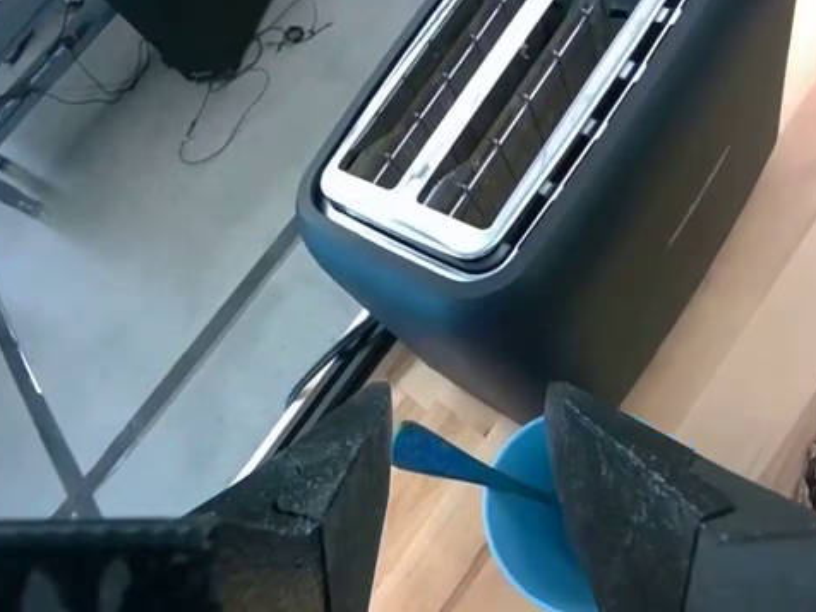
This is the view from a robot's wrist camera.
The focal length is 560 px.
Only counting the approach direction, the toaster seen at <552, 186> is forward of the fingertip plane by 4 inches.
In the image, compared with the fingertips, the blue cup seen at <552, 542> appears lower.
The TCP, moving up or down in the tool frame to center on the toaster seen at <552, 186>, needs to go 1 inch up.
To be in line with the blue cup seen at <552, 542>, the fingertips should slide 2 inches to the right.
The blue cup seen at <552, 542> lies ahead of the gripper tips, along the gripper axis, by 4 inches.
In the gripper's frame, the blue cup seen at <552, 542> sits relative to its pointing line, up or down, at 5 inches down.
